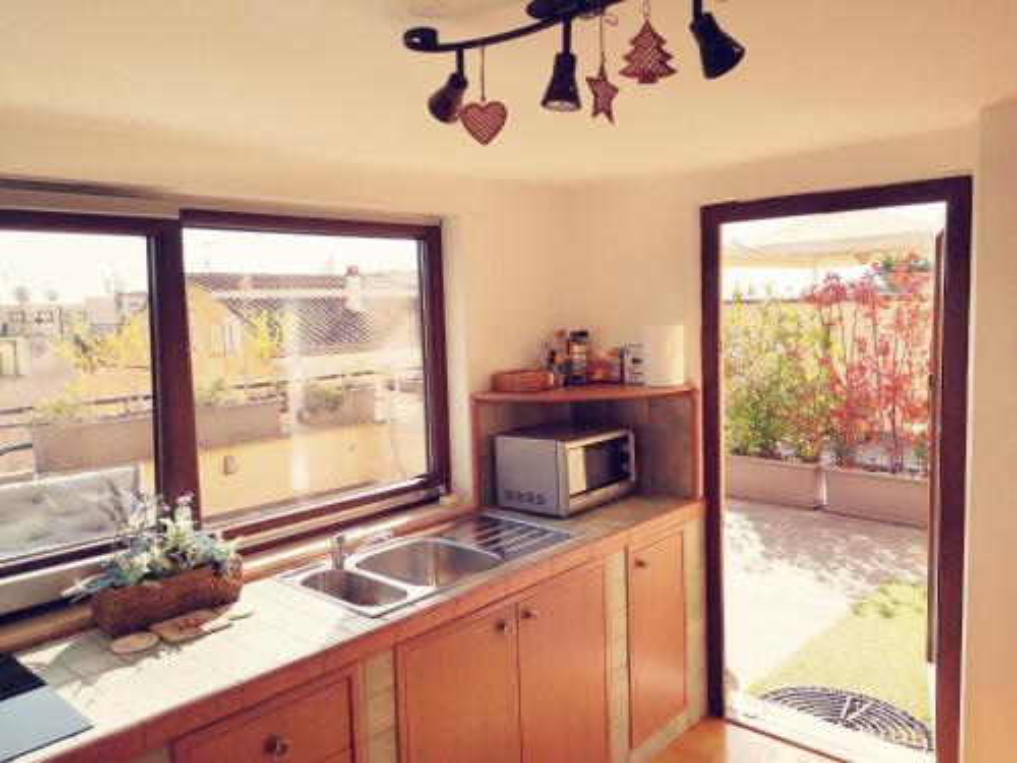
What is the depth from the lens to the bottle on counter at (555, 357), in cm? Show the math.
Edge pixels: (556, 330), (556, 386)
Physical size across the view ~ 23.5 cm
Size in pixels = 386 - 330 = 56 px
Focal length ~ 820 px
Distance from the camera = focal length * physical size / size in pixels = 820 * 23.5 / 56 = 344.1 cm
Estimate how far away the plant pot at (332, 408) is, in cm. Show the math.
Edge pixels: (298, 411), (375, 403)
Physical size across the view ~ 28.7 cm
Size in pixels = sqrt((375 - 298)**2 + (411 - 403)**2) = 77 px
Distance from the camera = focal length * physical size / size in pixels = 820 * 28.7 / 77 = 305.6 cm
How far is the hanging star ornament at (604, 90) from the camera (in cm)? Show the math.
Edge pixels: (601, 64), (610, 123)
Physical size across the view ~ 9.3 cm
Size in pixels = sqrt((610 - 601)**2 + (123 - 64)**2) = 60 px
Distance from the camera = focal length * physical size / size in pixels = 820 * 9.3 / 60 = 127.1 cm
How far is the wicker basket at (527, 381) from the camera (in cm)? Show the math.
Edge pixels: (490, 381), (555, 381)
Physical size across the view ~ 25.7 cm
Size in pixels = 555 - 490 = 65 px
Distance from the camera = focal length * physical size / size in pixels = 820 * 25.7 / 65 = 324.2 cm
